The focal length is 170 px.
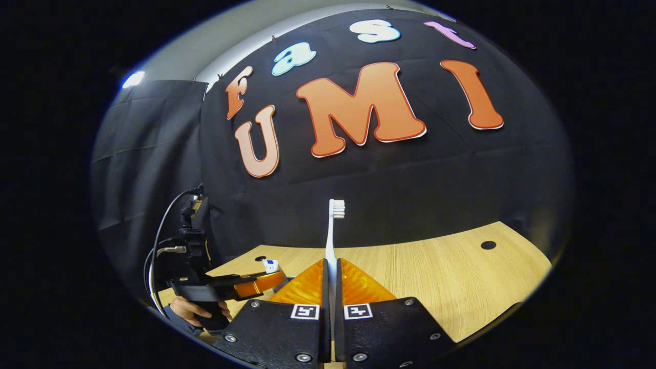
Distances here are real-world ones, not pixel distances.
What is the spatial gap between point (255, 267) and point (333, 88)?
804 millimetres

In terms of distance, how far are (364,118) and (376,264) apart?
498mm

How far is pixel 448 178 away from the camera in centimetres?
39.1

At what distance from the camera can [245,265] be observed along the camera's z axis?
0.566m

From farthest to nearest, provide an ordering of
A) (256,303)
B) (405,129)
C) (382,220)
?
(382,220) → (405,129) → (256,303)

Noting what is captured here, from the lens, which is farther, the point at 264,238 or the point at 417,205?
the point at 264,238

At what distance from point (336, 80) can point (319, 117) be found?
167 millimetres

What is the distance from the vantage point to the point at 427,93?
1.096ft

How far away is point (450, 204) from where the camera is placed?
0.409 meters

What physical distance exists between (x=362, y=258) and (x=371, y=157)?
1.202ft

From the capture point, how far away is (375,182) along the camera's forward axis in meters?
0.494

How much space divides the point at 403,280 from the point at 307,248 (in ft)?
1.438

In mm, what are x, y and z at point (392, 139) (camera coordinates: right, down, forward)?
(183, -164, 429)

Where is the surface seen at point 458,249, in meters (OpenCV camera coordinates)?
(0.382, 0.200, 0.339)

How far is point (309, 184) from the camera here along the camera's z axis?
59.3 cm

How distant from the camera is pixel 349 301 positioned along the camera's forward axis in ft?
0.250

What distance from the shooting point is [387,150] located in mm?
449

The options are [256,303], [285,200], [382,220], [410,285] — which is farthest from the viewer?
[285,200]

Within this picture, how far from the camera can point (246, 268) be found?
531 mm

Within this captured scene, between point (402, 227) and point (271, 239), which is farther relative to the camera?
point (271, 239)

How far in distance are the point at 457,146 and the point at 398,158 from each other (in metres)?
0.193

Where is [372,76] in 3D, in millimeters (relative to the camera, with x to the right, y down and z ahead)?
(136, -403, 385)

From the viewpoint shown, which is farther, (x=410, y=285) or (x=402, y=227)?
(x=402, y=227)
